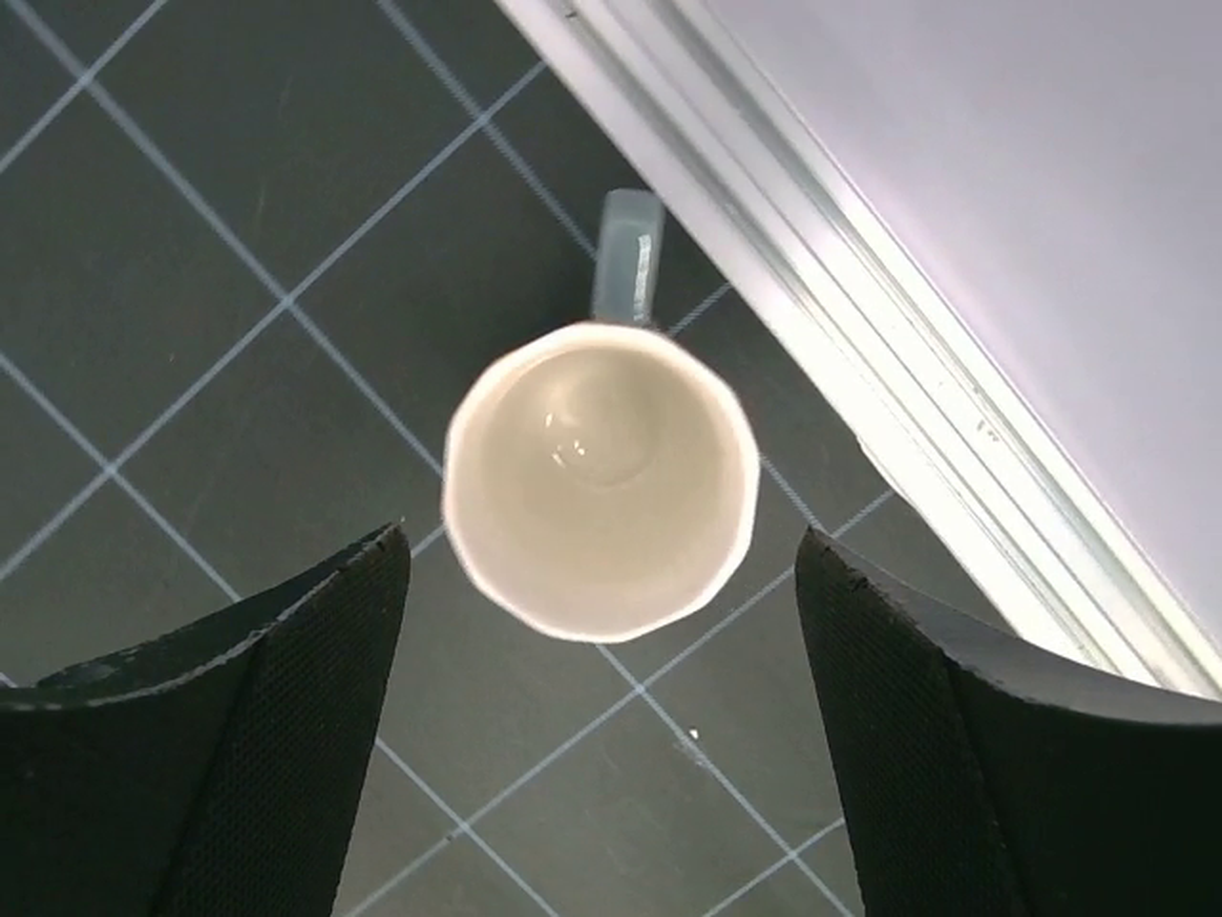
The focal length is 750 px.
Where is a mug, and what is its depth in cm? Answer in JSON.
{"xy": [600, 488], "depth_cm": 30.1}
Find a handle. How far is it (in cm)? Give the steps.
Pixel: (634, 214)
Edge pixels: (620, 321), (636, 190)
Size in the image = √((636 − 620)² + (321 − 190)²) = 132 px
Physical size ≈ 3.5 cm
Distance from the camera = focal length × physical size / size in the image = 750 × 3.5 / 132 = 19.9 cm
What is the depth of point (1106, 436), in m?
0.306
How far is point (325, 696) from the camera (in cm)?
11.0
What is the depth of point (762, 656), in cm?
32.9
